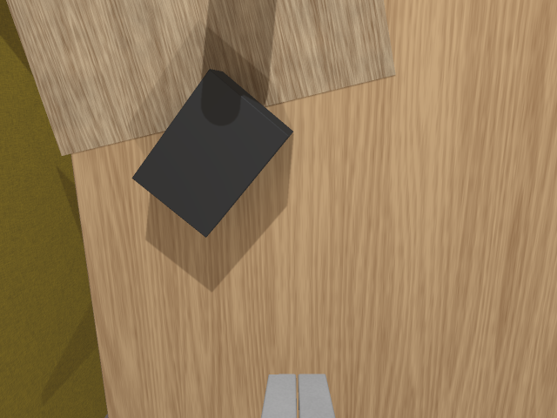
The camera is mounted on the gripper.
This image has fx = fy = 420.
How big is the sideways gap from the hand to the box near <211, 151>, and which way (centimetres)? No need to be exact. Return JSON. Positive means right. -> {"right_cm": -7}
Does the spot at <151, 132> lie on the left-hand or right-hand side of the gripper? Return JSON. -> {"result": "left"}
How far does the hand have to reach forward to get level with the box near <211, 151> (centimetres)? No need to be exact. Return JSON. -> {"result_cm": 25}
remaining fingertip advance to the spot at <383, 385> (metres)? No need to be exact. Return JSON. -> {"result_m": 0.28}
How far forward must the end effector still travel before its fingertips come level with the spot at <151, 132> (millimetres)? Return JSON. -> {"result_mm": 307}
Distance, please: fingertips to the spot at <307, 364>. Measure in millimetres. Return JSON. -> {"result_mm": 353}
